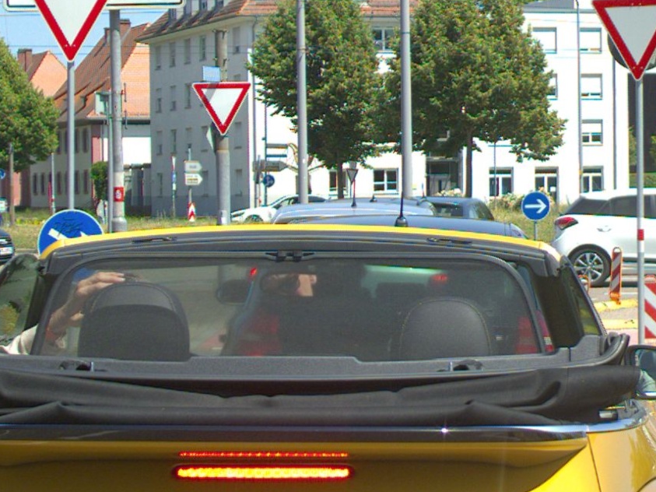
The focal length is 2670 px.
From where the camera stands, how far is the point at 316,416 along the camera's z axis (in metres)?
4.63

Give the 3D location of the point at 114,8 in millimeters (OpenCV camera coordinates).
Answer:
(-1848, -2049, 23196)

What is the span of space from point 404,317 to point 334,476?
50.0 inches

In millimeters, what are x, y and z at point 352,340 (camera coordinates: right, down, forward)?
(50, 195, 5566)

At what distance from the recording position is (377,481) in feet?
14.0

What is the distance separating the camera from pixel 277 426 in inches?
182

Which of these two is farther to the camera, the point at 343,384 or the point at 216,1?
the point at 216,1

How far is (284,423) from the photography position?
467 cm

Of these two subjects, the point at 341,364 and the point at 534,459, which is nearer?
the point at 534,459

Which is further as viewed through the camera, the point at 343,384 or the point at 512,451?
the point at 343,384

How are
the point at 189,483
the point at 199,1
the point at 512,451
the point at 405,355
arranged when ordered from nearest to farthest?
the point at 189,483, the point at 512,451, the point at 405,355, the point at 199,1

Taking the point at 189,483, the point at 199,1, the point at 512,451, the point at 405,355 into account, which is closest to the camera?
the point at 189,483

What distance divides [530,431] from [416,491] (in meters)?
0.36

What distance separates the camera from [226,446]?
14.9 ft

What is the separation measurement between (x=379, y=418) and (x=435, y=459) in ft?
0.46

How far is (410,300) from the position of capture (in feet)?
18.3

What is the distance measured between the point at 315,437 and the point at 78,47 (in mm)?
18320

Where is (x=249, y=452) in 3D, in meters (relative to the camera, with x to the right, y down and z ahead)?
(-0.13, 0.35, 4.49)

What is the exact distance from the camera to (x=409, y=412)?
4608 millimetres

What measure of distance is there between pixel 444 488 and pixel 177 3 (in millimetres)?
23231

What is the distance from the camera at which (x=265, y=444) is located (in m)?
4.64

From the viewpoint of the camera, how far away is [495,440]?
15.1 feet

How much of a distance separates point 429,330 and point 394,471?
1205 mm
